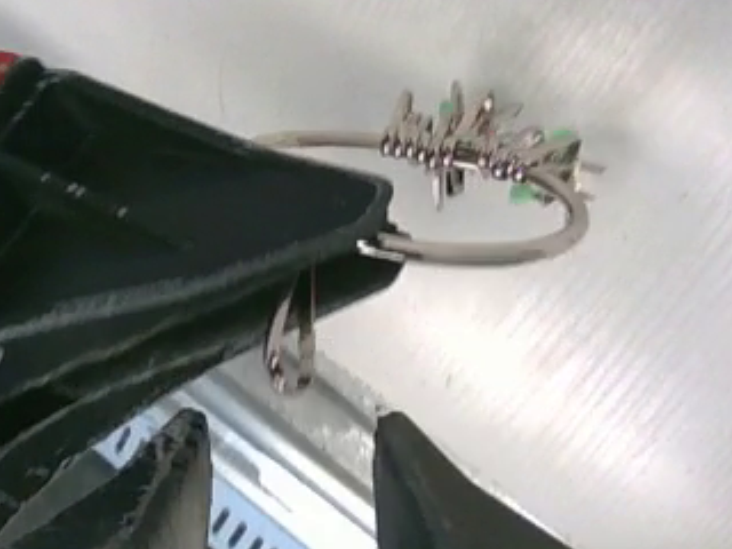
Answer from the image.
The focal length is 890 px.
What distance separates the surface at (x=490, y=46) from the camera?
Around 34.8 centimeters.
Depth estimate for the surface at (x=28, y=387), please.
16.3 centimeters, roughly.
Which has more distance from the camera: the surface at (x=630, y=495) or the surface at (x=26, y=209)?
I think the surface at (x=630, y=495).
